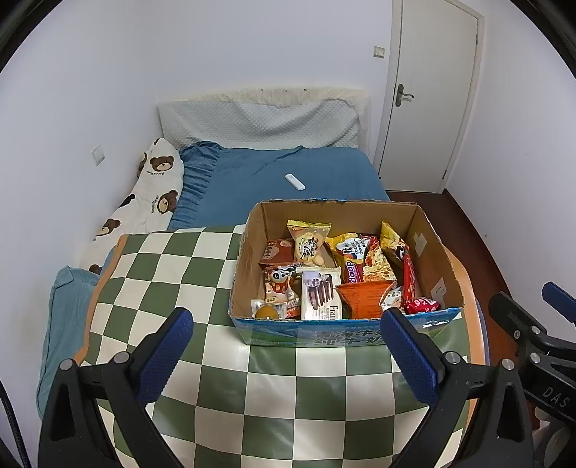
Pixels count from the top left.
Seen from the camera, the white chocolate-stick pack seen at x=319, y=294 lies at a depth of 13.1 inches.
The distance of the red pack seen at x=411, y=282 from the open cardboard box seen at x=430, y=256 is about 2.5 inches.
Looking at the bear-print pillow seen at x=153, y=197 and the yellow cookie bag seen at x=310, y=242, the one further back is the bear-print pillow.
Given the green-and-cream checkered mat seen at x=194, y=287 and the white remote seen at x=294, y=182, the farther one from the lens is the white remote.
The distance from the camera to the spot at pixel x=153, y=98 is 47.3 inches.
